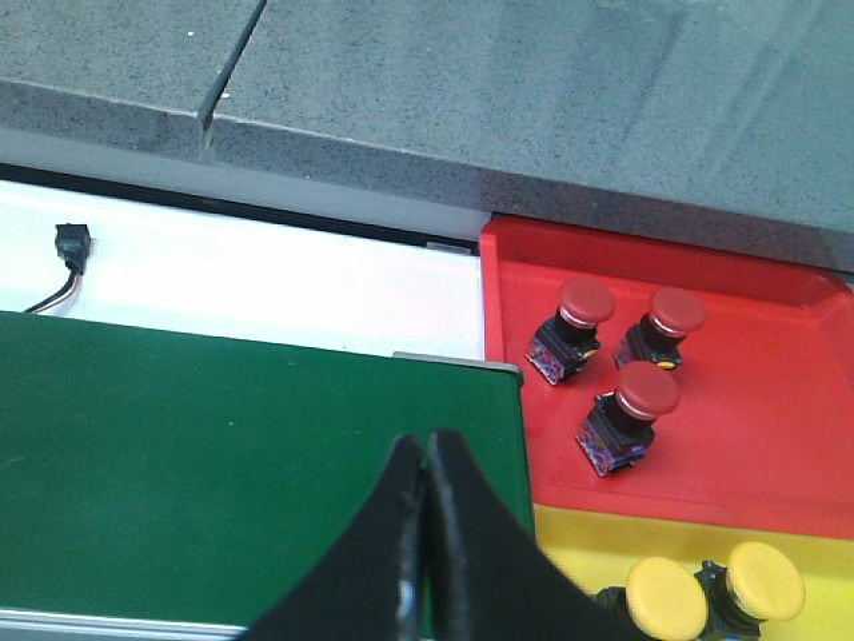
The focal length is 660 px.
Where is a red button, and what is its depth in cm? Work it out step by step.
Location: (647, 390)
Endpoints: (633, 362), (659, 415)
Size in the image = √((659 - 633)² + (415 - 362)²) = 59 px
Real size ≈ 3.4 cm
Depth = focal length · real size / size in the image = 660 · 3.4 / 59 = 38.0 cm
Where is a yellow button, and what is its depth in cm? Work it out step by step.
Location: (669, 608)
Endpoints: (627, 598), (705, 598)
Size in the image = 705 - 627 = 78 px
Real size ≈ 3.6 cm
Depth = focal length · real size / size in the image = 660 · 3.6 / 78 = 30.5 cm
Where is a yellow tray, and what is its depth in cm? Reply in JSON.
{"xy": [594, 546], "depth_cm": 39.1}
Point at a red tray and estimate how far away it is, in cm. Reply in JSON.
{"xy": [754, 450], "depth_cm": 46.7}
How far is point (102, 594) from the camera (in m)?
0.271
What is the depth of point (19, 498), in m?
0.290
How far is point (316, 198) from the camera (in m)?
0.525
